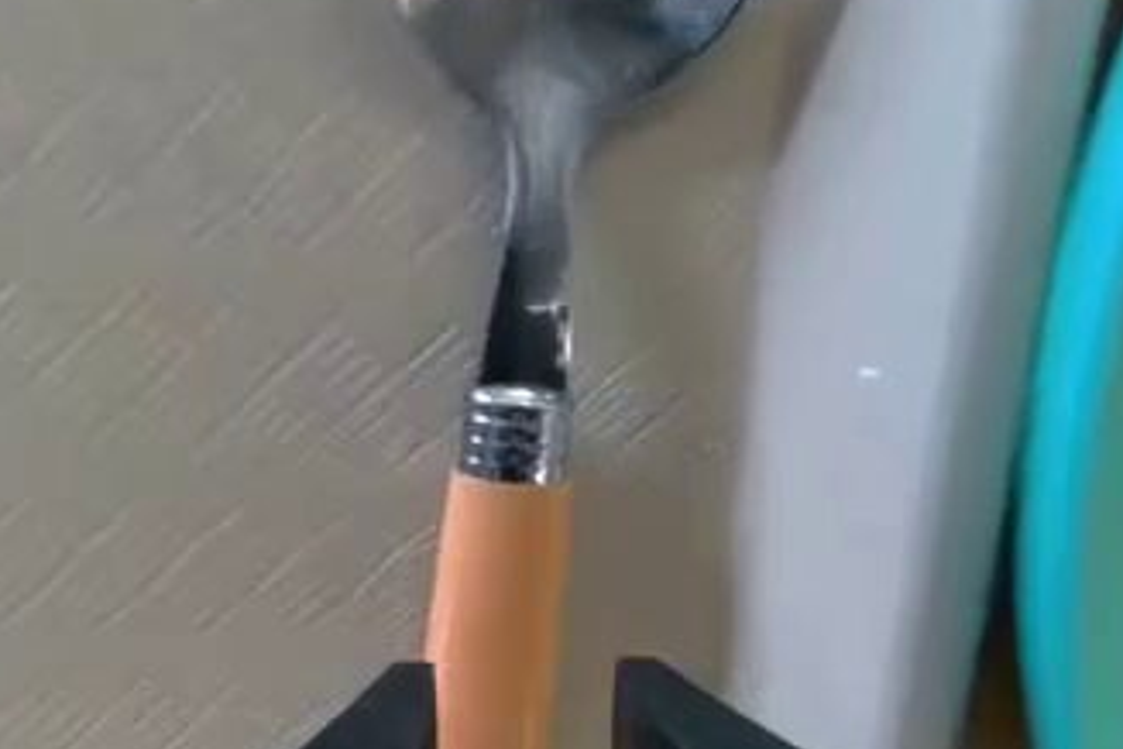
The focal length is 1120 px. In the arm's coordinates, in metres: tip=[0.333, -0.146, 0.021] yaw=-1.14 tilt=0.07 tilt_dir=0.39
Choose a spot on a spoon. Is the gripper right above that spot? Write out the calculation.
Spoon: at (509, 410)
Spot straight below the gripper: (518, 642)
Offset right in the image ≈ -0.001 m
Offset up in the image ≈ 0.026 m
Image right, in the arm's axes = (cos(yaw), sin(yaw)) = (cos(-1.14), sin(-1.14)) = (0.418, -0.909)
Image up, in the arm's axes = (-sin(yaw), cos(yaw)) = (0.909, 0.418)
Move = offset right × image right + offset up × image up = -0.001 × (0.418, -0.909) + 0.026 × (0.909, 0.418) = (0.023, 0.012) m
Goal = tip + move = (0.333, -0.146) + (0.023, 0.012) = (0.356, -0.134) m
Length of the move = √(0.023² + 0.012²) = 0.026 m
Lined up (within 0.02 m)? 0.026 ≥ 0.02, so no
